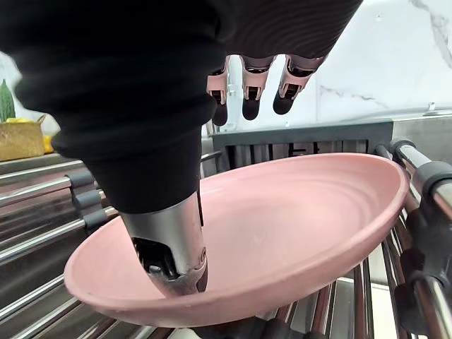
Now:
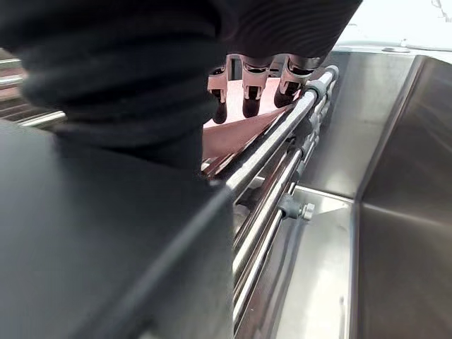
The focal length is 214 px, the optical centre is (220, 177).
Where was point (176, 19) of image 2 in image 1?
on the gripper
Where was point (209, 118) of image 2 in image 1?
on the gripper
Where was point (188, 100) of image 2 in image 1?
on the gripper
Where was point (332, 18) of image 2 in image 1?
on the gripper
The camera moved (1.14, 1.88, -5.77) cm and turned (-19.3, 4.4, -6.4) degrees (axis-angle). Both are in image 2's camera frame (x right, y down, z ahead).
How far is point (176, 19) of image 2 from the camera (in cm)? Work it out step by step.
In image 1: it moves with the camera, so can't triangulate
Depth ≈ 4.2 cm
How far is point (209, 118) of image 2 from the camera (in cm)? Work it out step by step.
In image 1: it moves with the camera, so can't triangulate
Depth ≈ 6.0 cm
